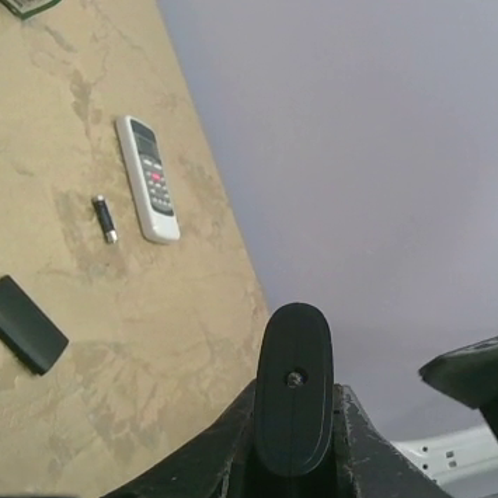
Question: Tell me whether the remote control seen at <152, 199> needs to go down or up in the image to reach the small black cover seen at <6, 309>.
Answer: down

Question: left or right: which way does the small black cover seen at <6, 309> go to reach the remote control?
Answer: right

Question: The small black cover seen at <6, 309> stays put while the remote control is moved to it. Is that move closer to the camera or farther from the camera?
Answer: closer

